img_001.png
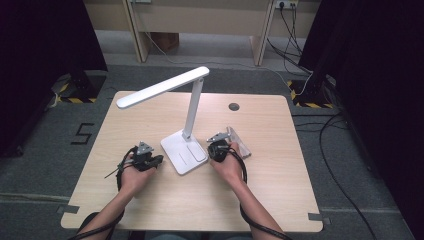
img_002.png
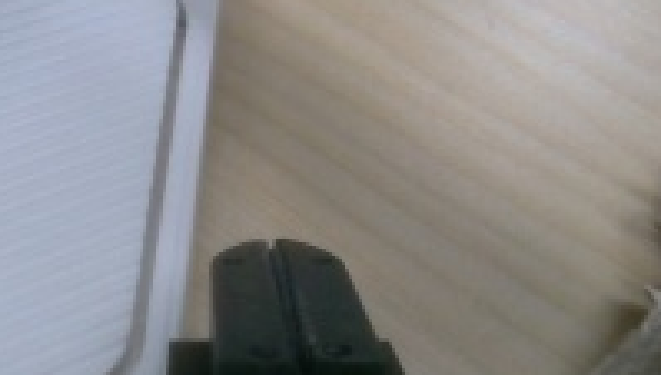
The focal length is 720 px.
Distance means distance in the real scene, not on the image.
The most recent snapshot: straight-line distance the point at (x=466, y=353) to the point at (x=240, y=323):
2.8 inches
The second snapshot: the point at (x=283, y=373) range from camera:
3.0 inches
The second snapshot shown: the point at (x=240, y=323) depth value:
3.2 inches
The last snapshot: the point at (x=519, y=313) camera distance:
5.8 inches
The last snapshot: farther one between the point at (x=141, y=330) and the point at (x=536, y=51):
the point at (x=536, y=51)
